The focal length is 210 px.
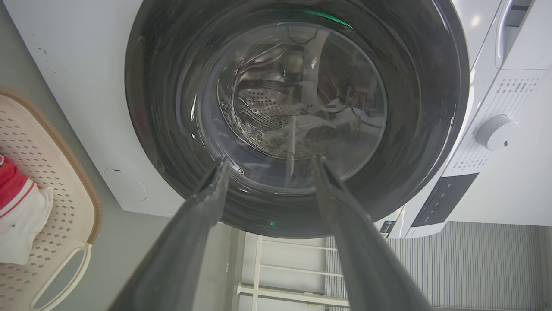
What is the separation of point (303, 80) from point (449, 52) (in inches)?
7.93

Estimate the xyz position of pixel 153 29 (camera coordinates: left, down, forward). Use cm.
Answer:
(16.9, -16.5, 28.7)

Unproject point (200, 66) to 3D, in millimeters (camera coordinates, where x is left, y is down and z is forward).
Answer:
(117, -127, 328)

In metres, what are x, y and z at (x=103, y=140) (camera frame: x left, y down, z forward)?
(0.386, -0.018, 0.463)

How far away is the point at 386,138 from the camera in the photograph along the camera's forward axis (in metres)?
0.334

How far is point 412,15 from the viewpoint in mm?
239

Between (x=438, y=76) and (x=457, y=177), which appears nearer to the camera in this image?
(x=438, y=76)

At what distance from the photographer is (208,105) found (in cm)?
38.2

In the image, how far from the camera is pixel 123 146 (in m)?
0.463

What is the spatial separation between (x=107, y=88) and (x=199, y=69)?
0.209m

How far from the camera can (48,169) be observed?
0.339 metres

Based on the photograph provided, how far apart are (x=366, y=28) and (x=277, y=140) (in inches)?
9.86

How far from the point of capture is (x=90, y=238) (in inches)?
14.80

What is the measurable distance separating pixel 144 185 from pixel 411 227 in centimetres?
63.9

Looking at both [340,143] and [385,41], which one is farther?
[340,143]

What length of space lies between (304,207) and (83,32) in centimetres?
50.1

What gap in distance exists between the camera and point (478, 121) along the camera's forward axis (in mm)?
334

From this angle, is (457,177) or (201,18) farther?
(457,177)

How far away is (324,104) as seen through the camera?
0.386m

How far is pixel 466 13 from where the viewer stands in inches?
10.00

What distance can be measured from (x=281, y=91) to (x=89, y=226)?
43.6 cm
